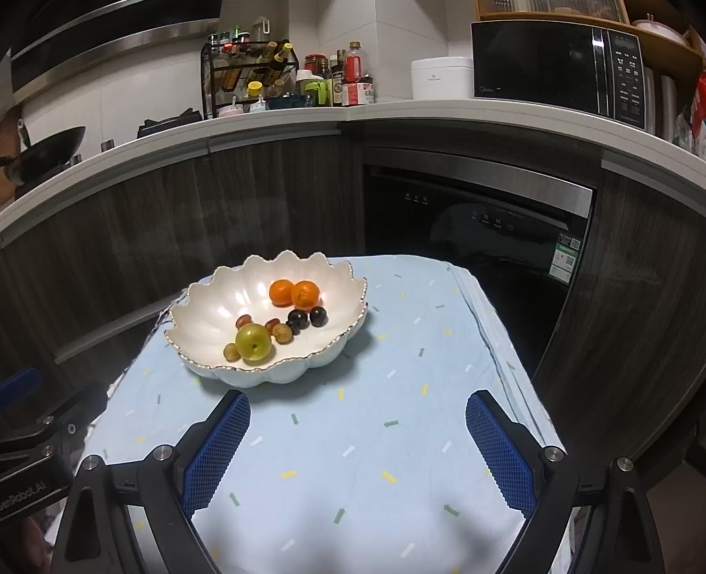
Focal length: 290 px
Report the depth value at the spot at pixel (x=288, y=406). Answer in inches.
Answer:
12 inches from the camera.
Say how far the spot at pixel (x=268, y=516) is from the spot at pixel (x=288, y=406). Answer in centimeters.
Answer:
13 centimeters or so.
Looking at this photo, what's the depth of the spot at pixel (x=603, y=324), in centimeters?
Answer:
Depth: 36 centimeters.
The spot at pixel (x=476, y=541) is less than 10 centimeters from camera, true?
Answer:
No.
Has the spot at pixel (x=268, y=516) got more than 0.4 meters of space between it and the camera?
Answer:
No.
